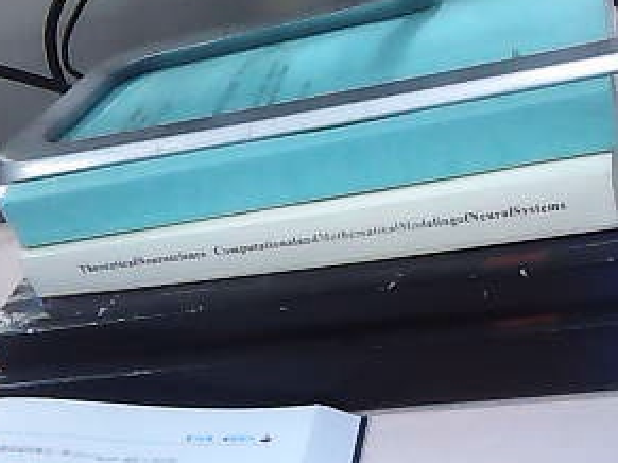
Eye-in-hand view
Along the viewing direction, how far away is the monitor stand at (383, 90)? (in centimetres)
around 38.2 cm

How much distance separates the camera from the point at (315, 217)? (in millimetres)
around 380 mm

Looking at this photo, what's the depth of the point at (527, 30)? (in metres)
around 0.406 m

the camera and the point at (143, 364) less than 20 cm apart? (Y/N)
N

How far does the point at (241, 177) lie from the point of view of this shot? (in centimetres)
around 38.8 cm

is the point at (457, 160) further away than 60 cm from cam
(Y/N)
N

